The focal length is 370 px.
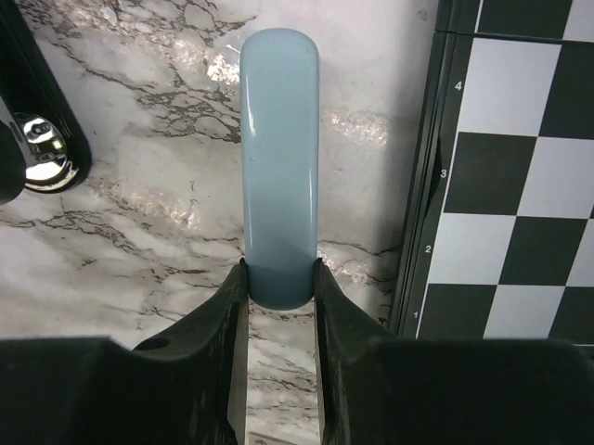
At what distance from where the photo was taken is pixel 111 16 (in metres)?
0.146

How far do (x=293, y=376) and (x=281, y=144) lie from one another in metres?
0.145

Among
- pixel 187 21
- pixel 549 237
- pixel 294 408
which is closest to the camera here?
pixel 187 21

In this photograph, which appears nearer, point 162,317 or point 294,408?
point 162,317

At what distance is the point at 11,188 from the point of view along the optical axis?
12.4 centimetres

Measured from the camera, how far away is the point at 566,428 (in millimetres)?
29

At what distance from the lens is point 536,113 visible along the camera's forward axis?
150 millimetres

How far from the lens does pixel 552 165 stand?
15.8 centimetres

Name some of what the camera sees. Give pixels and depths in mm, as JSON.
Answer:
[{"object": "black-and-silver chessboard", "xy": [520, 185], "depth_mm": 160}]

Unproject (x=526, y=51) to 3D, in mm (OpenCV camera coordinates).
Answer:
(90, -68, 142)

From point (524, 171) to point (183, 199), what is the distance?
0.509ft

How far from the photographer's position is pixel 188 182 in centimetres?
17.0

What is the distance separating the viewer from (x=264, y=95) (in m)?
0.121

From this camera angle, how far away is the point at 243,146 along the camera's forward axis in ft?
0.419

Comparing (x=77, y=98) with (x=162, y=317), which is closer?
(x=77, y=98)

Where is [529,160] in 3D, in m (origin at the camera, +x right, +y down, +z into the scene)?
(0.100, -0.028, 0.157)

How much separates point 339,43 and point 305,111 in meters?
0.053
